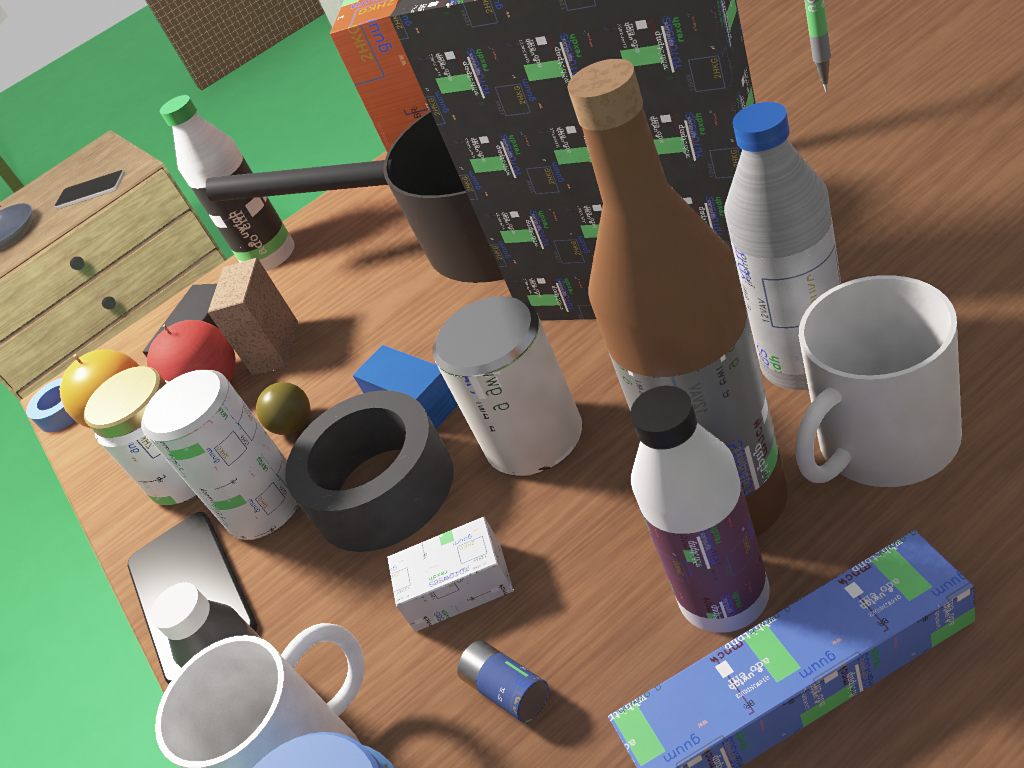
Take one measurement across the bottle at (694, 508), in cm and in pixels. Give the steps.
True span: about 5.1 cm
Endpoints: (647, 524), (743, 492)
Span in pixels = sqrt((743 - 647)^2 + (524 - 492)^2) = 101 px
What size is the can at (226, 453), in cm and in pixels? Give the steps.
True span: about 13.2 cm
Endpoints: (166, 384), (285, 522)
Span in pixels = sqrt((285 - 166)^2 + (522 - 384)^2) = 182 px
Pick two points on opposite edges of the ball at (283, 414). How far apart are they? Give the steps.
True span: about 4.1 cm
Endpoints: (283, 382), (283, 434)
Span in pixels = 434 - 382 = 52 px
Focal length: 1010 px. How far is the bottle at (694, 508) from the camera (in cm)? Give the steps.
Distance = focal length * true span / span in pixels = 1010 * 5.1 / 101 = 51.0 cm
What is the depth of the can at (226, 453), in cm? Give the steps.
Distance = focal length * true span / span in pixels = 1010 * 13.2 / 182 = 73.3 cm
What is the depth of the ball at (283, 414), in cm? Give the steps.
Distance = focal length * true span / span in pixels = 1010 * 4.1 / 52 = 79.6 cm
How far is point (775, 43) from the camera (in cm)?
100.2
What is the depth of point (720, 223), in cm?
69.1
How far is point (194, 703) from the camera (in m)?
0.563
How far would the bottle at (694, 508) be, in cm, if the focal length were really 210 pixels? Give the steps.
Distance = focal length * true span / span in pixels = 210 * 5.1 / 101 = 10.6 cm
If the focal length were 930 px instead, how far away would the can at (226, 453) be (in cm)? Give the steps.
Distance = focal length * true span / span in pixels = 930 * 13.2 / 182 = 67.5 cm
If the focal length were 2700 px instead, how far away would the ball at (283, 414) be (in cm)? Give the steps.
Distance = focal length * true span / span in pixels = 2700 * 4.1 / 52 = 212.9 cm
